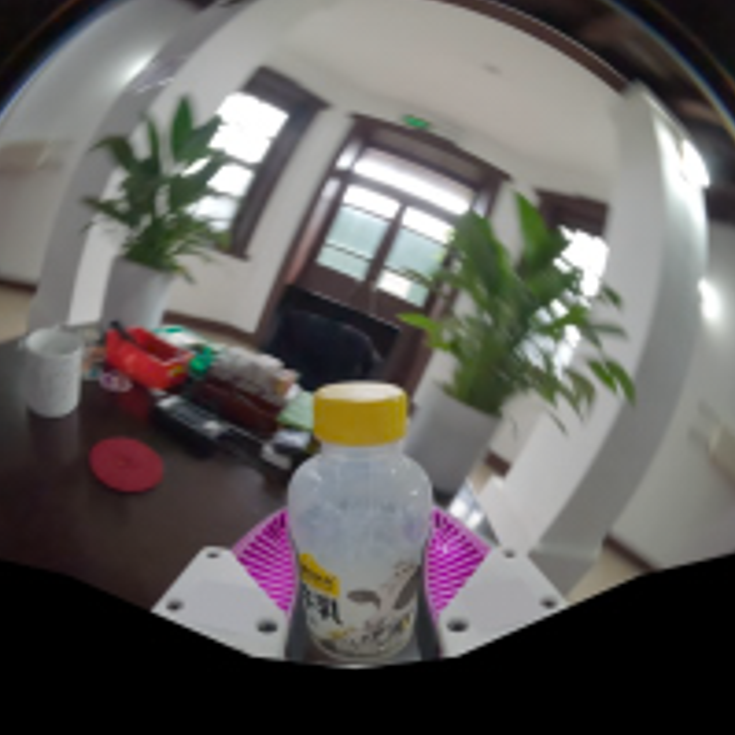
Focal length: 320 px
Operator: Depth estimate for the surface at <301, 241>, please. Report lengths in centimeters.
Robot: 315.2 centimeters
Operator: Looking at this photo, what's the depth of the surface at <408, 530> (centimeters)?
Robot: 9.8 centimeters
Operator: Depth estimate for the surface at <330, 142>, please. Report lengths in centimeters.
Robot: 291.3 centimeters
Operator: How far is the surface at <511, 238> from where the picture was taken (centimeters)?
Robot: 298.1 centimeters
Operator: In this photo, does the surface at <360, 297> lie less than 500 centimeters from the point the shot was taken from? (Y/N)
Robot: Y
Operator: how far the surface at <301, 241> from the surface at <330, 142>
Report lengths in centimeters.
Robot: 124.1 centimeters
